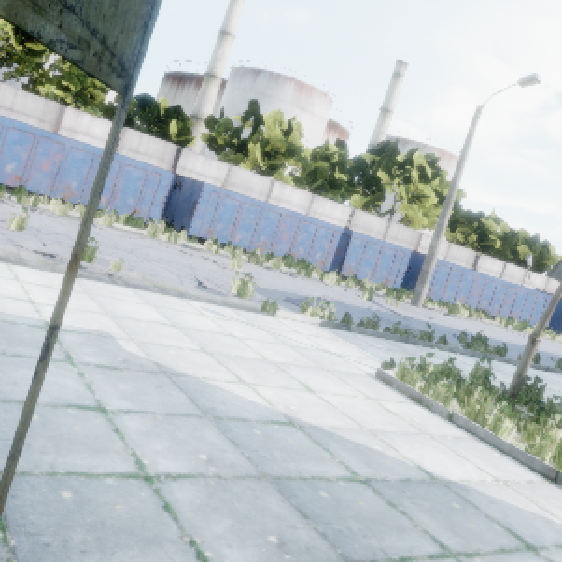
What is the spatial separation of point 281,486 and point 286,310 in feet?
28.3

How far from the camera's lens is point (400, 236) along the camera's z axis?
38084mm

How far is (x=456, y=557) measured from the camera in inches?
177

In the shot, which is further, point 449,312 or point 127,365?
point 449,312

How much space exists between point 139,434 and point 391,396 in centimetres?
468

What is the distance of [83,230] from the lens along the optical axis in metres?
2.47

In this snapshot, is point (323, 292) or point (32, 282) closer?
point (32, 282)

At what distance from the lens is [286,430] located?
587 cm

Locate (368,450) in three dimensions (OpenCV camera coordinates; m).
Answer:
(0.84, 1.61, 6.07)

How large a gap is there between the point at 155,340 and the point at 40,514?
163 inches

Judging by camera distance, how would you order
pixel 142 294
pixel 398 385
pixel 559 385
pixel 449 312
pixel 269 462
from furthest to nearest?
pixel 449 312 > pixel 559 385 > pixel 142 294 > pixel 398 385 > pixel 269 462

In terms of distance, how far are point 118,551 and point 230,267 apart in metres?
14.5

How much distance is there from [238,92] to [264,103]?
3.81 m

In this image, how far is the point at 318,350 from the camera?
10121 mm

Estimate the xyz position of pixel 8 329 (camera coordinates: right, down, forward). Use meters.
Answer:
(-2.77, 0.46, 6.04)

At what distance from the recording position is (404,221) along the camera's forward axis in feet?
142

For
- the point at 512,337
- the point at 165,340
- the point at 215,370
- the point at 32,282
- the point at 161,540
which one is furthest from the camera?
the point at 512,337

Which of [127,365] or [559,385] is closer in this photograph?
[127,365]

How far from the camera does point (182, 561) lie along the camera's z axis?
337 cm

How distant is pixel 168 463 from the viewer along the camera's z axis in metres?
4.39

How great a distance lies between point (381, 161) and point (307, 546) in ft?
133

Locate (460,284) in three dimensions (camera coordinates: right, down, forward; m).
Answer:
(9.25, 0.02, 31.62)

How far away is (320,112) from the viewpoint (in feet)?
224
